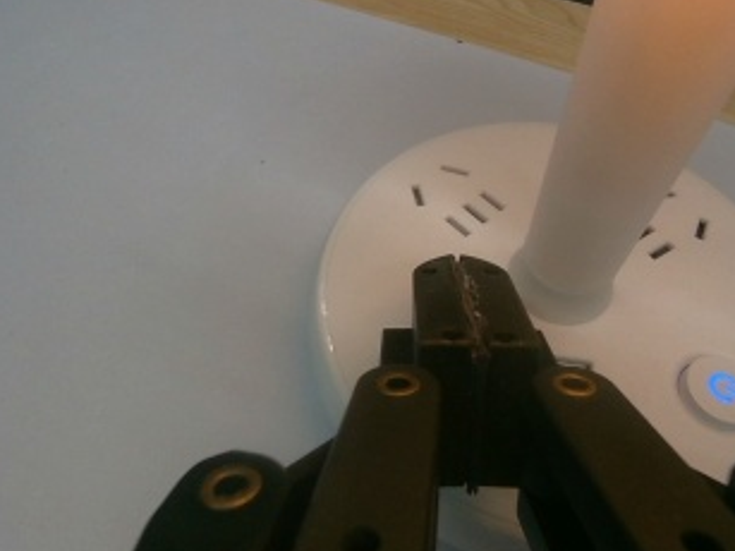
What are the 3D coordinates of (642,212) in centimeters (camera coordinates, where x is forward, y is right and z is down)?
(8.7, 4.8, -1.1)

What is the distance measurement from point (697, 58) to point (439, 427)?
0.055m

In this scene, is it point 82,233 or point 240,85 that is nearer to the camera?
point 82,233

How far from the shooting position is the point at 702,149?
0.614 feet

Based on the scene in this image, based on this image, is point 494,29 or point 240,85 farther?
point 494,29

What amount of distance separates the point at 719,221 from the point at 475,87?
0.113m

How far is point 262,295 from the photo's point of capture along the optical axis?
0.516 feet

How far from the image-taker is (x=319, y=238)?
169mm

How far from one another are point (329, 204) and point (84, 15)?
167mm

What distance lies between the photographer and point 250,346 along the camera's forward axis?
14.8 cm

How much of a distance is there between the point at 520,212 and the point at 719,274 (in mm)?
50

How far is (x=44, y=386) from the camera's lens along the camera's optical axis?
5.67 inches

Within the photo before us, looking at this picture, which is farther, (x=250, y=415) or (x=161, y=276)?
(x=161, y=276)

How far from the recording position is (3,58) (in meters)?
0.229

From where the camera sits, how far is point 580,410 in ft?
0.207

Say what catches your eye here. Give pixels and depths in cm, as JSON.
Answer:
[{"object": "white stem", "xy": [628, 168], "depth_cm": 7.9}, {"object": "round button", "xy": [724, 386], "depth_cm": 10.2}]

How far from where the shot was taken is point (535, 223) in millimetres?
101

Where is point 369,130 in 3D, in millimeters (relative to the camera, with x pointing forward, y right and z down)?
(197, 1, -55)
